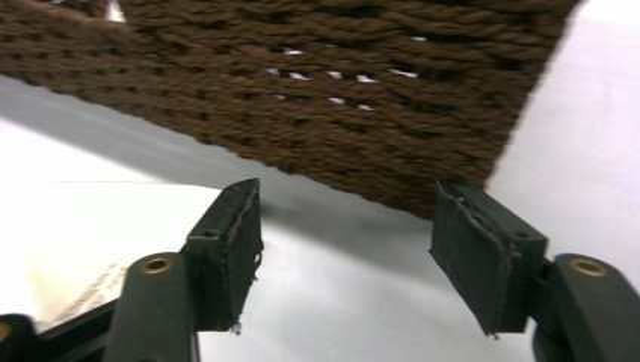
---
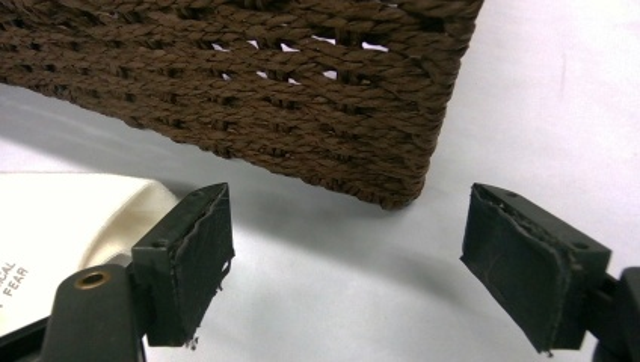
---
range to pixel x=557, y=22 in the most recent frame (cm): 22
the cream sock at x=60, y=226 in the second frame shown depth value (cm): 10
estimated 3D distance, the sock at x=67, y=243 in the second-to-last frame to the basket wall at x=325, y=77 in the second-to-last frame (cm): 12
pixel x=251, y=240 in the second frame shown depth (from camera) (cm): 12
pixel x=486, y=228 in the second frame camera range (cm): 8
